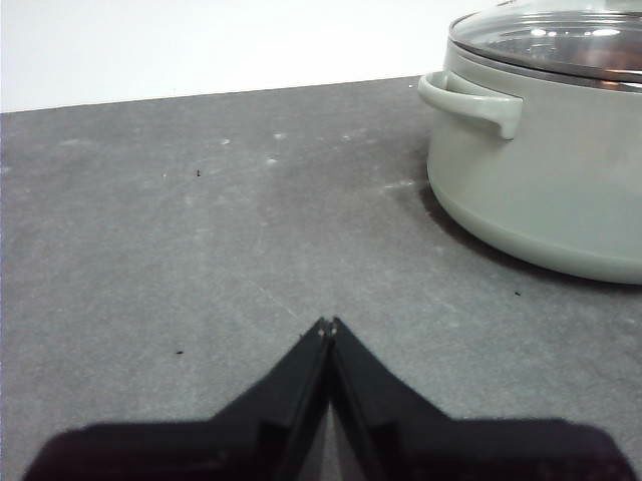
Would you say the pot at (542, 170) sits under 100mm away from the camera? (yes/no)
No

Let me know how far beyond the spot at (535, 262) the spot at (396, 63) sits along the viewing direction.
~450mm

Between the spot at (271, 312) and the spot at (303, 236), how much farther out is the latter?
~72mm

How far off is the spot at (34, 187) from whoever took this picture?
~452mm

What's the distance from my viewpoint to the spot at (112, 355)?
~271mm

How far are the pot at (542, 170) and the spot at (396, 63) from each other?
~550mm

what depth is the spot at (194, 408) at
~240mm

